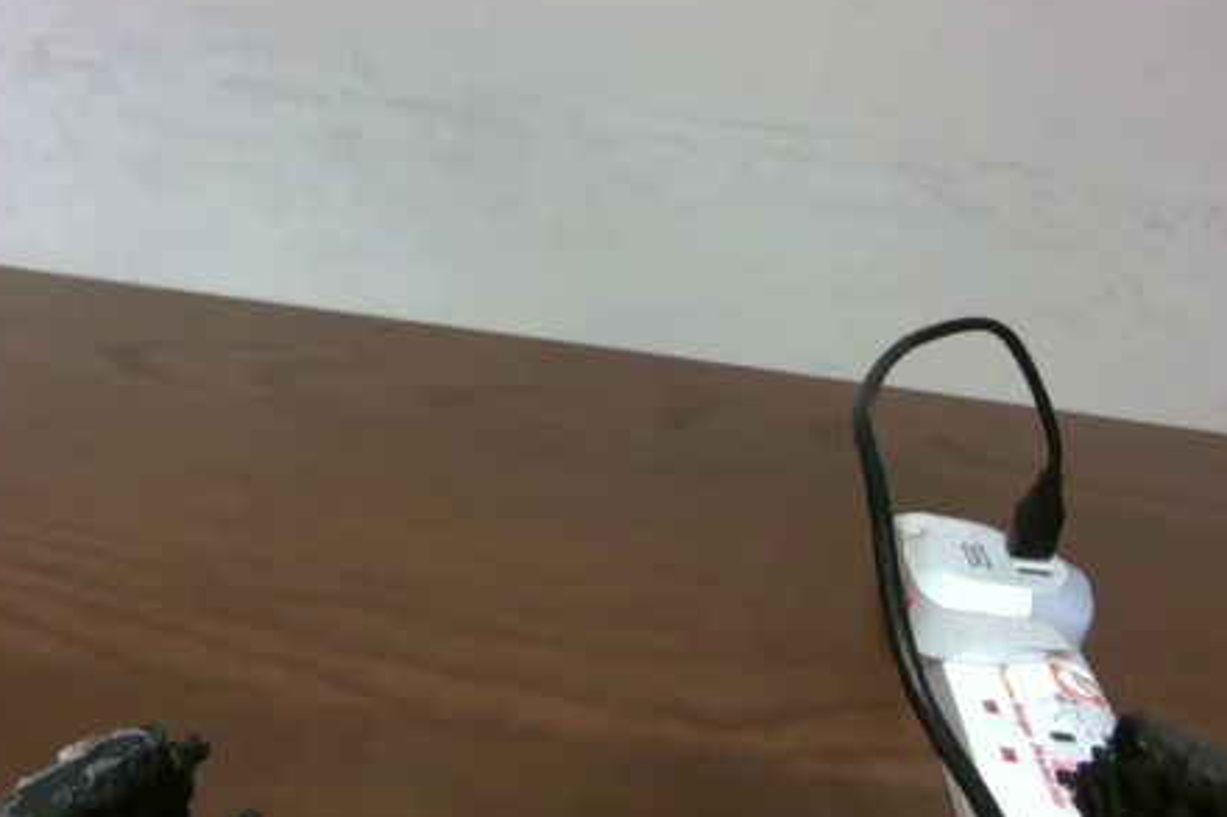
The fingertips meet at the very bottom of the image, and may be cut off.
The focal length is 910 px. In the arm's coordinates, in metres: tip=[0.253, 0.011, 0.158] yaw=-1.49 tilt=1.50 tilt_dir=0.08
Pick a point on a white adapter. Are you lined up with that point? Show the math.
White adapter: pixel (999, 609)
Spot straight below the gripper: below the picture
Offset right in the picture: about 0.147 m
Offset up in the picture: about 0.204 m
Picture right, in the arm's axes = (cos(yaw), sin(yaw)) = (cos(-1.49), sin(-1.49)) = (0.081, -0.997)
Picture up, in the arm's axes = (-sin(yaw), cos(yaw)) = (0.997, 0.081)
Move = offset right * picture right + offset up * picture up = 0.147 * (0.081, -0.997) + 0.204 * (0.997, 0.081) = (0.215, -0.130) m
New position = tip + move = (0.253, 0.011) + (0.215, -0.130) = (0.468, -0.119) m
Length of the move = sqrt(0.215^2 + (-0.130)^2) = 0.251 m
Lined up (within 0.02 m)? 0.251 >= 0.02, so no
